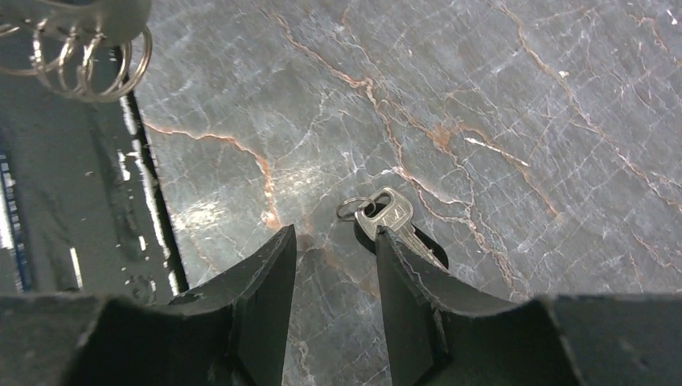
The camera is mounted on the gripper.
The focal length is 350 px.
Q: Quick one: lateral offset from the jaws to the silver key?
[A] left: 2.6 cm
[B] right: 2.6 cm
A: [B]
Q: What is the depth gap between the gripper fingertips and the silver key, along the approach direction only?
A: 1.0 cm
